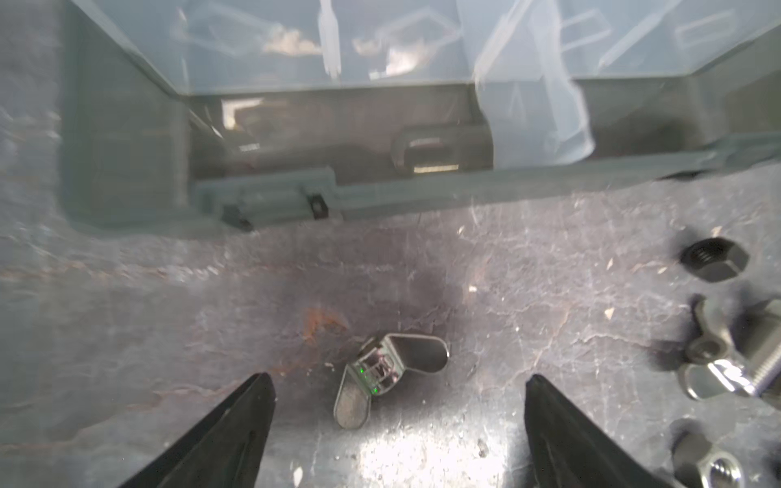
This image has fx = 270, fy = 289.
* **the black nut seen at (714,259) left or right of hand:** right
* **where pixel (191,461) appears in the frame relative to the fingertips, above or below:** below
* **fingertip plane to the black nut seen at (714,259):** 56 mm
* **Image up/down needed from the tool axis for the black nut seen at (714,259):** up
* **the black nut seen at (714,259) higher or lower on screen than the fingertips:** higher
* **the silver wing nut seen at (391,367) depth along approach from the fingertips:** 25 mm
